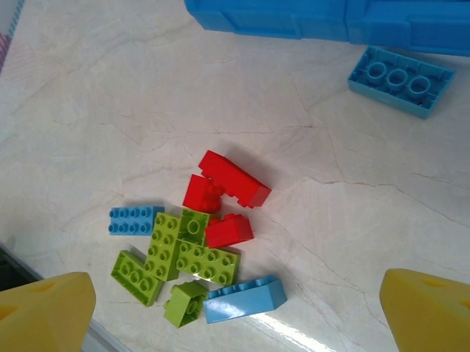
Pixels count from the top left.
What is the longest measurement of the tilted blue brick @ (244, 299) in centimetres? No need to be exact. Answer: ~7 centimeters
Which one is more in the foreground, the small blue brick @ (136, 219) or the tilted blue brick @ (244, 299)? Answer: the tilted blue brick
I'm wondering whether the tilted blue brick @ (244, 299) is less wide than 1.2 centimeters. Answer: no
